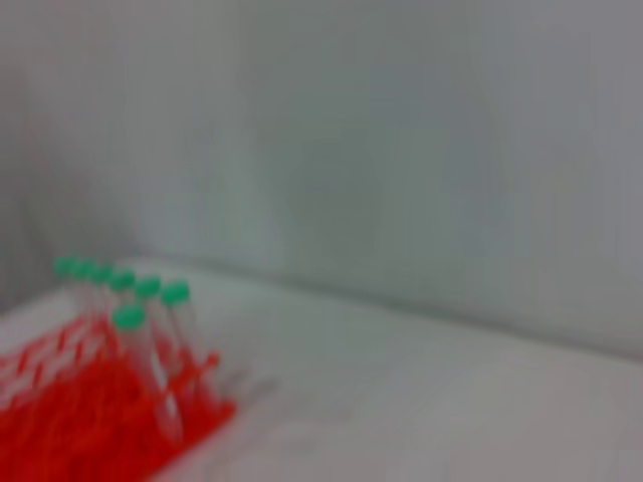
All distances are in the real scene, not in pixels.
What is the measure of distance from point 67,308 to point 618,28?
66.9 centimetres

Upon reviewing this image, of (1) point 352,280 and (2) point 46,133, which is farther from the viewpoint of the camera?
(2) point 46,133

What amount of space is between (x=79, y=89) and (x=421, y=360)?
584 mm

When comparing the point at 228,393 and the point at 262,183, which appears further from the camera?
the point at 262,183

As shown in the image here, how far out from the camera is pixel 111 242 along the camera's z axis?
941 millimetres

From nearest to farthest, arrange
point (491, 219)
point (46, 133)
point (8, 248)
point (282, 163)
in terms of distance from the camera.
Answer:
1. point (491, 219)
2. point (282, 163)
3. point (46, 133)
4. point (8, 248)

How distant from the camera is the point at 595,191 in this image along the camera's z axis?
0.405 metres

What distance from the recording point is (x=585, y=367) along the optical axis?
1.442ft

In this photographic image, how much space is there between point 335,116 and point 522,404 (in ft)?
0.901

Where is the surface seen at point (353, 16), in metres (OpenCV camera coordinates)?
(0.019, -0.174, 0.470)

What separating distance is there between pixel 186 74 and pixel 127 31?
9.6 cm

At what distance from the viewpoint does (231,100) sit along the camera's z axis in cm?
60.8

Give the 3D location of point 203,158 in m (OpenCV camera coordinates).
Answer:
(-0.140, -0.095, 0.684)

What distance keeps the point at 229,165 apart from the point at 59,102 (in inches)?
13.62

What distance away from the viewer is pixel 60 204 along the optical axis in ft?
3.275

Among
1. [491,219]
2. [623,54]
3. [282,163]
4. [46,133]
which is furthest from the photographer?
[46,133]

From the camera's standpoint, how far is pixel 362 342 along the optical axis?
53.6 cm

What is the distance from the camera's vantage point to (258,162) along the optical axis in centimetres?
62.2

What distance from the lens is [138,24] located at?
0.650 metres

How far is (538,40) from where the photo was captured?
0.388m

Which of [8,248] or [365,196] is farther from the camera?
[8,248]

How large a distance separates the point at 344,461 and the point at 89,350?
324 millimetres

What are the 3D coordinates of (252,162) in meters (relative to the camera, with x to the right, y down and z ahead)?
(-0.078, -0.083, 0.628)
